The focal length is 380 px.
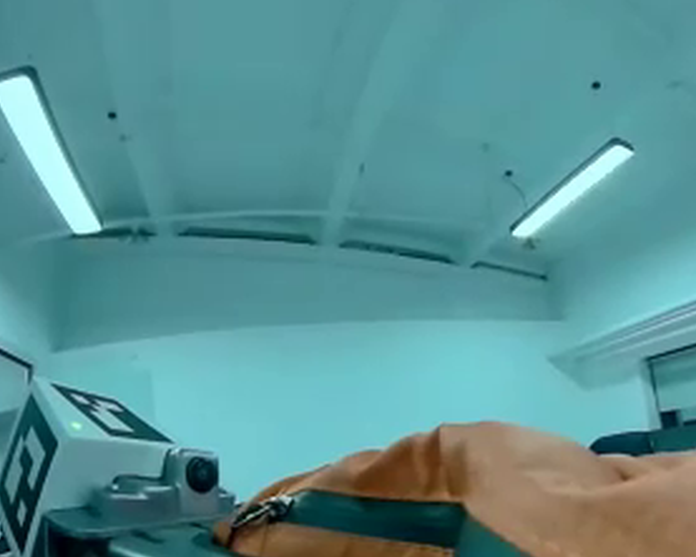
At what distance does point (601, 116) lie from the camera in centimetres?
247.0

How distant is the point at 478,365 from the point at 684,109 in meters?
2.798

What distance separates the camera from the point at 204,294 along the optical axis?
11.169ft

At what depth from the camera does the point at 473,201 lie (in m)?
3.503

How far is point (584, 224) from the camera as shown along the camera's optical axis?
3.500m

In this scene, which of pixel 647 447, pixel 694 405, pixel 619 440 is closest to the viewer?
pixel 647 447

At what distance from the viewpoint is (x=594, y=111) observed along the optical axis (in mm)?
2462

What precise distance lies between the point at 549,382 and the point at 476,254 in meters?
1.575

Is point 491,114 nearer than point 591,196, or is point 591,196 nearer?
point 491,114

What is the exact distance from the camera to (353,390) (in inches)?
123.54

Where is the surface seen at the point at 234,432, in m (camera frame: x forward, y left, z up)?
(2.823, 0.909, -1.097)

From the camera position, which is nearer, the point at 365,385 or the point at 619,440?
the point at 619,440

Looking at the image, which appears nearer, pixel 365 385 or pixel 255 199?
pixel 365 385

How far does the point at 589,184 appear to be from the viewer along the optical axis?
7.588 feet

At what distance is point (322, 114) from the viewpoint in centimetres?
283.3

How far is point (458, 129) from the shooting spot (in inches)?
112.59

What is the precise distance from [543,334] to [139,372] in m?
3.864

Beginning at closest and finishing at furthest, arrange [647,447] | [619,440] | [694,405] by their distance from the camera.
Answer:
[647,447]
[619,440]
[694,405]

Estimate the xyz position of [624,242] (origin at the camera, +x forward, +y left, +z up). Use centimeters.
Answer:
(322.0, -261.4, 55.6)

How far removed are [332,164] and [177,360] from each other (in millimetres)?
1914

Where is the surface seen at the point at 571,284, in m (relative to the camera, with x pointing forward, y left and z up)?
(3.872, -2.450, 0.070)

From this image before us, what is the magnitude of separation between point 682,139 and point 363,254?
297.9cm

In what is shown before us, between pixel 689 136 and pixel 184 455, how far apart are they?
3.623 m
